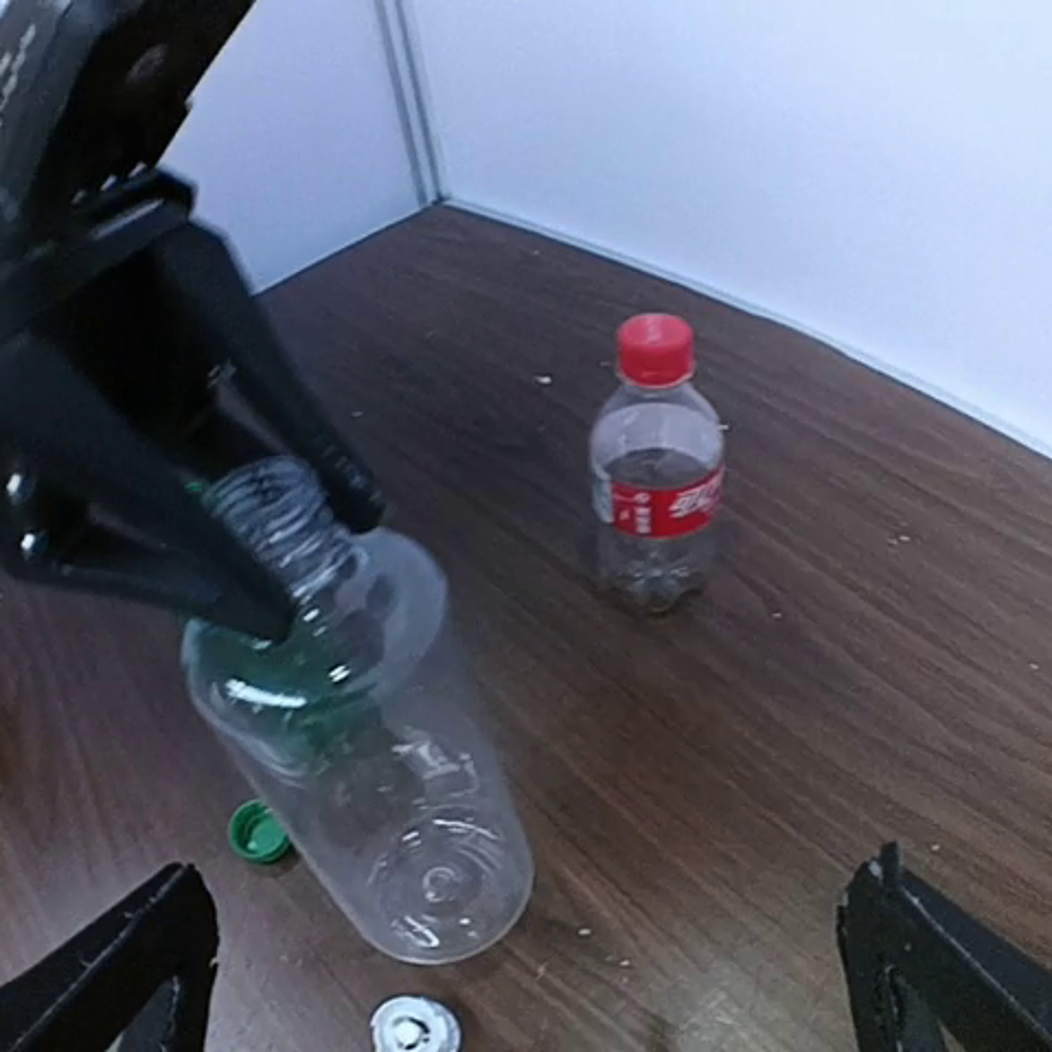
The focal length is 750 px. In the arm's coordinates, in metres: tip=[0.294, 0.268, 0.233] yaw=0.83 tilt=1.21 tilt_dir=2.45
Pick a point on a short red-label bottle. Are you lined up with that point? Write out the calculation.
Short red-label bottle: at (656, 487)
Spot straight below the gripper: (600, 1046)
Error right in the image ≈ 0.041 m
Error up in the image ≈ 0.210 m
Image right, in the arm's axes = (cos(yaw), sin(yaw)) = (cos(0.83), sin(0.83)) = (0.675, 0.738)
Image up, in the arm's axes = (-sin(yaw), cos(yaw)) = (-0.738, 0.675)
Move = error right × image right + error up × image up = 0.041 × (0.675, 0.738) + 0.210 × (-0.738, 0.675) = (-0.127, 0.172) m
Target = tip + move = (0.294, 0.268) + (-0.127, 0.172) = (0.167, 0.440) m
Distance to move = √((-0.127)² + 0.172²) = 0.214 m
Lined up (within 0.02 m)? 0.214 ≥ 0.02, so no
